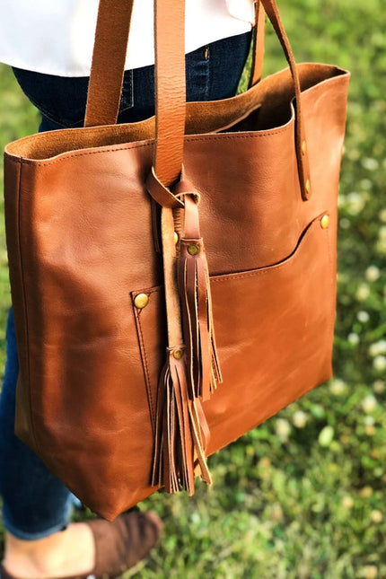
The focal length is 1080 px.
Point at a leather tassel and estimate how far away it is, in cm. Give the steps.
Position in the image: (183, 355)
Endpoints: (183, 183), (183, 487)
Size in pixels = 487 - 183 = 304 px
True size ≈ 28.8 cm
Distance = focal length · true size / size in pixels = 1080 · 28.8 / 304 = 102.3 cm
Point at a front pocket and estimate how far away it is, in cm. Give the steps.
Position in the image: (258, 336)
Endpoints: (152, 420), (333, 264)
Size in pixels = √((333 - 152)² + (420 - 264)²) = 239 px
True size ≈ 25.1 cm
Distance = focal length · true size / size in pixels = 1080 · 25.1 / 239 = 113.4 cm
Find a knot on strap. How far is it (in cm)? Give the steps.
Position in the image: (162, 192)
Endpoints: (147, 176), (176, 208)
Size in pixels = √((176 - 147)² + (208 - 176)²) = 43 px
True size ≈ 3.9 cm
Distance = focal length · true size / size in pixels = 1080 · 3.9 / 43 = 98.0 cm
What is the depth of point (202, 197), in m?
1.018
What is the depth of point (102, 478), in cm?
105.9
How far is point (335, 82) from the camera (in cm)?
113.8
